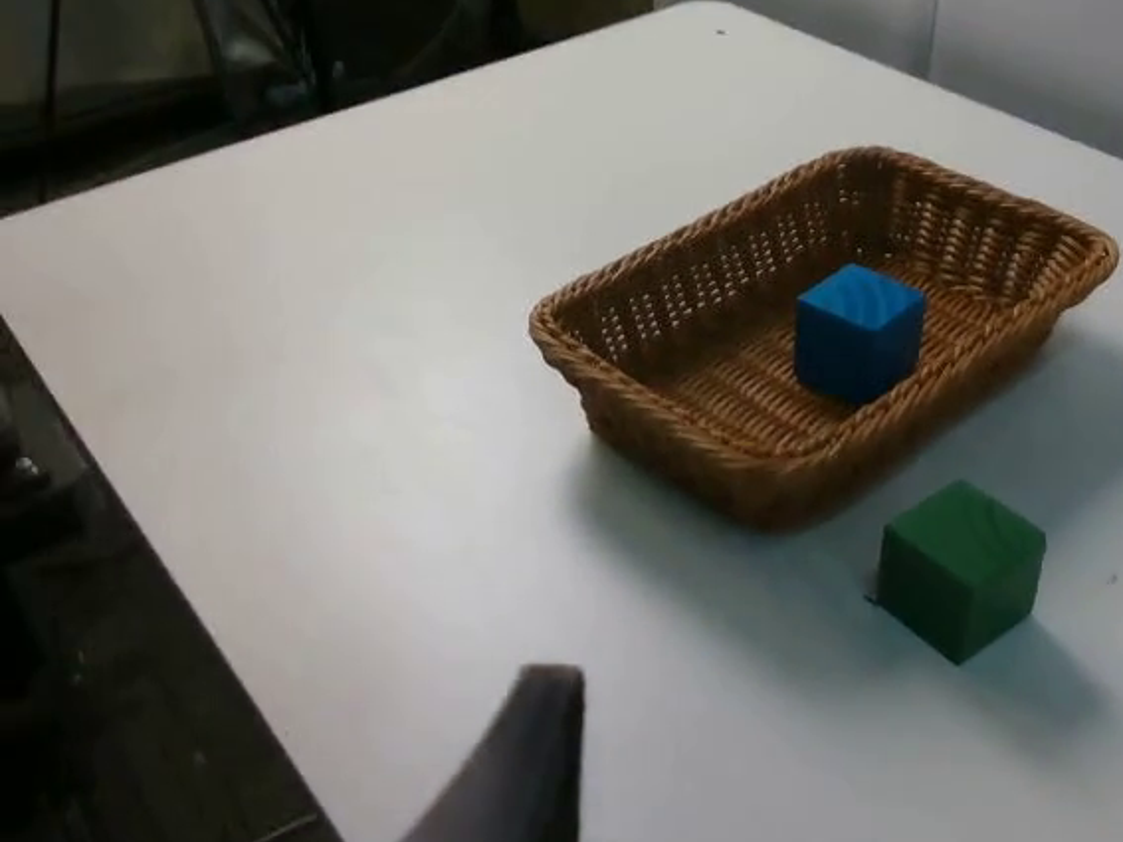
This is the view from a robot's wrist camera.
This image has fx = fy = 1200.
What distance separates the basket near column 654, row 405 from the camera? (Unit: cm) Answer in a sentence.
The basket near column 654, row 405 is at a depth of 56.4 cm.
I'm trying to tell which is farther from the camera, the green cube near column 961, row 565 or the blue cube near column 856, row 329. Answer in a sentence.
From the camera's viewpoint, the farther of the green cube near column 961, row 565 and the blue cube near column 856, row 329 is the blue cube.
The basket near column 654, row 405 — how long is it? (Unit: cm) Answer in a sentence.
Lengthwise, the basket near column 654, row 405 comes in at around 29.2 cm.
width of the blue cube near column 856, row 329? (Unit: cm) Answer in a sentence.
Measured across, the blue cube near column 856, row 329 comes to 6.9 cm.
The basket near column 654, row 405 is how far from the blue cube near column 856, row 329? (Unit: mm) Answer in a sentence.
As the crow flies, the blue cube near column 856, row 329 to the basket near column 654, row 405 is 123 mm.
